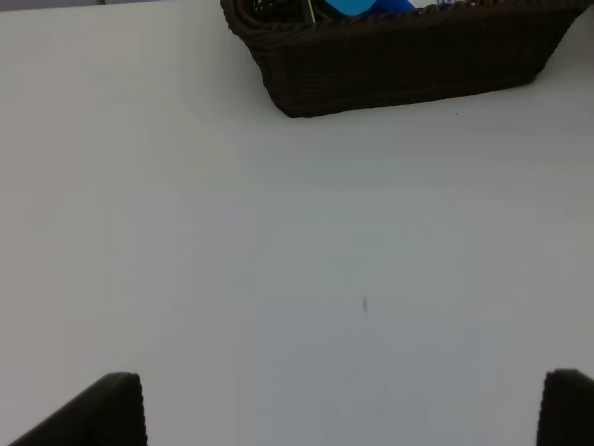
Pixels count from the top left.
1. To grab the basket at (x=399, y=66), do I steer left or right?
right
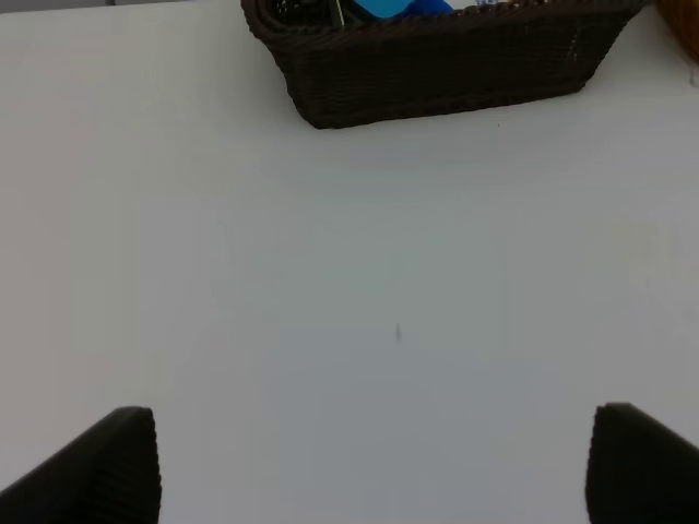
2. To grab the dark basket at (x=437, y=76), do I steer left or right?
right
